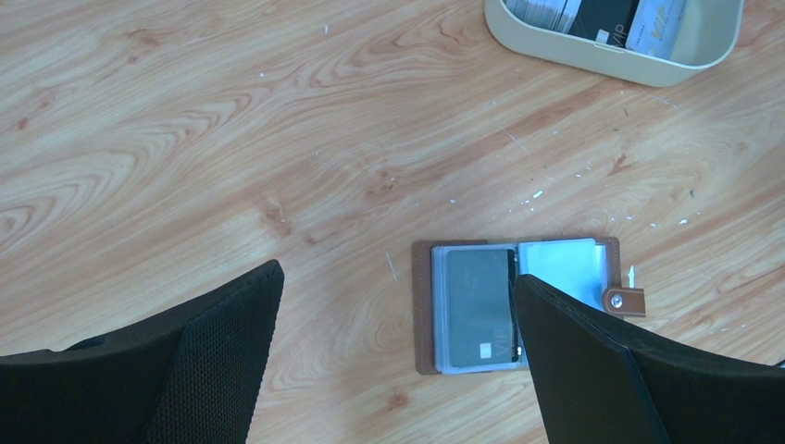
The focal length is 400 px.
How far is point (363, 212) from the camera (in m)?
0.32
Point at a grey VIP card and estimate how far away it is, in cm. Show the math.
Location: (480, 268)
Endpoints: (480, 250), (483, 364)
Size in pixels = √((483 - 480)² + (364 - 250)²) = 114 px
Real size ≈ 8.5 cm
Depth = focal length · real size / size in pixels = 400 · 8.5 / 114 = 29.8 cm
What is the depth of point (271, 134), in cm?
31.8
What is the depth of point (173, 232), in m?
0.31
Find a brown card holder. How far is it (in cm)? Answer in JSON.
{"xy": [622, 300], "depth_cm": 28.9}
